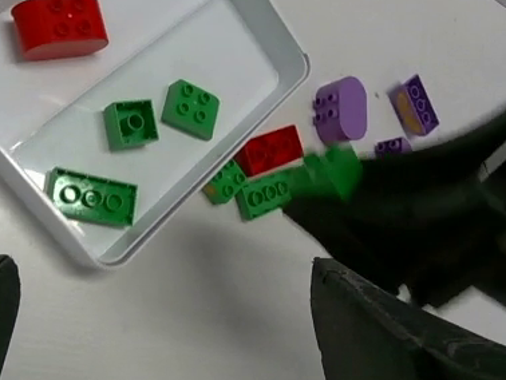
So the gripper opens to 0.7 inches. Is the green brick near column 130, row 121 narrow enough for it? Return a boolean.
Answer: false
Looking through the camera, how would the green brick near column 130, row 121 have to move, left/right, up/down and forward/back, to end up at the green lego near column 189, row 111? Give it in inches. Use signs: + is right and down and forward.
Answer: (1.8, -0.4, 0.5)
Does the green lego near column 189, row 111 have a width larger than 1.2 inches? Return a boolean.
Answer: true
